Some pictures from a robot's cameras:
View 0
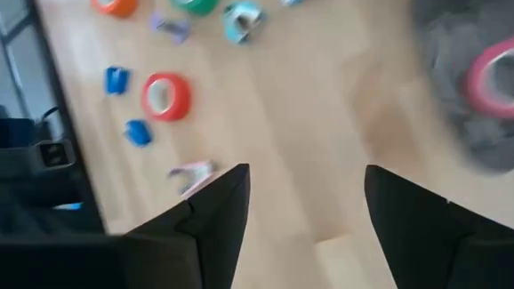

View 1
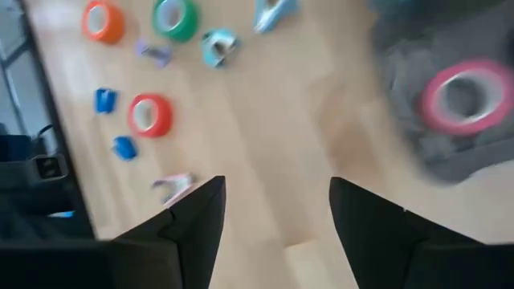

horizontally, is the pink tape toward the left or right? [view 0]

Right.

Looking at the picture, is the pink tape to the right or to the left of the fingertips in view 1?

Right.

